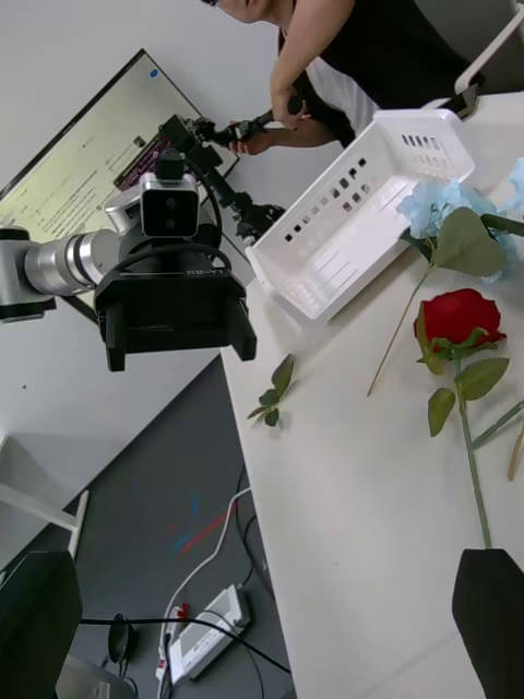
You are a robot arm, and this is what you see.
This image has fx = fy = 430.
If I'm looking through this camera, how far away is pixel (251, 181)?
Its depth is about 231.6 cm.
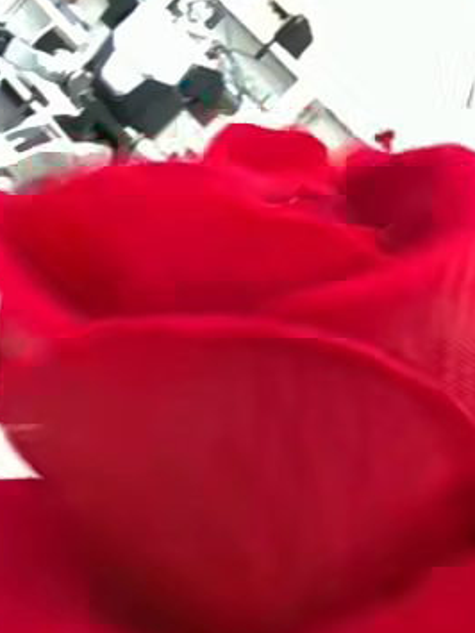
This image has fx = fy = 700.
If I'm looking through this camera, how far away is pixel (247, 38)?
Its depth is about 584.4 cm.
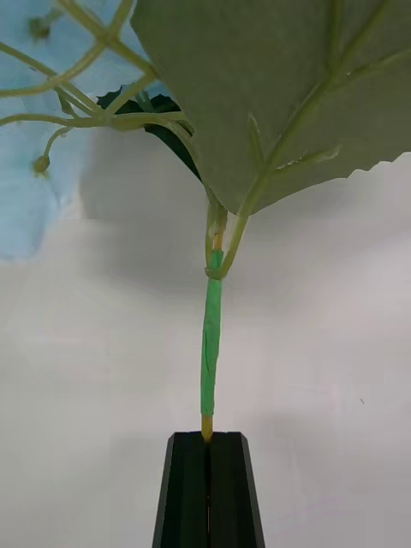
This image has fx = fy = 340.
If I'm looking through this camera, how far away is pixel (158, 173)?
Its depth is about 15.9 cm.
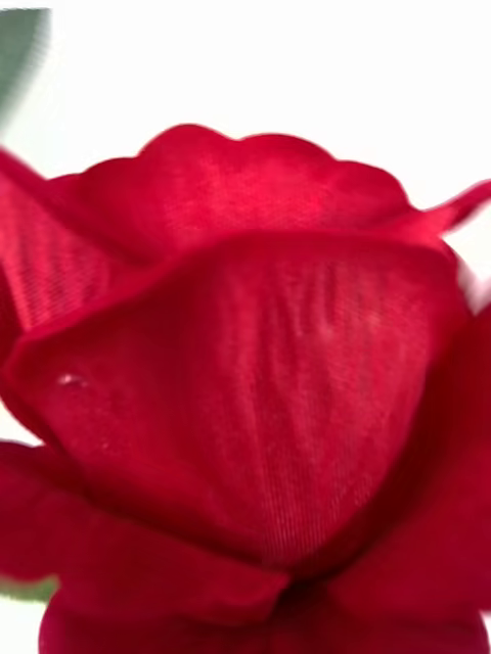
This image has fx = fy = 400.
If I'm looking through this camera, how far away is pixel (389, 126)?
Its depth is about 16.7 cm.
